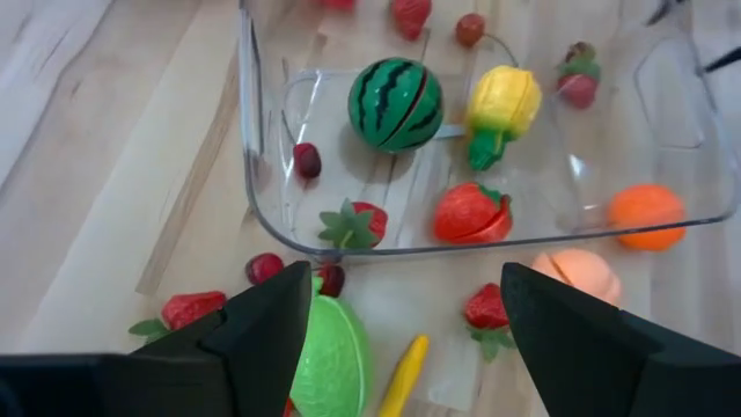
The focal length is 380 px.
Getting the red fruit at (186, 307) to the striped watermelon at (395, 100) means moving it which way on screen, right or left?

Right.

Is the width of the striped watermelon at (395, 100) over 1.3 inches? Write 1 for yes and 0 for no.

1

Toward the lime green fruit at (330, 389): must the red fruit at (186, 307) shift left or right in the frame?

Right.

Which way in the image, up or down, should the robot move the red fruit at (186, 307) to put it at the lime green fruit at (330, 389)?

Down.

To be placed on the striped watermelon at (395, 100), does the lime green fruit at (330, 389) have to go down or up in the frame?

Up.

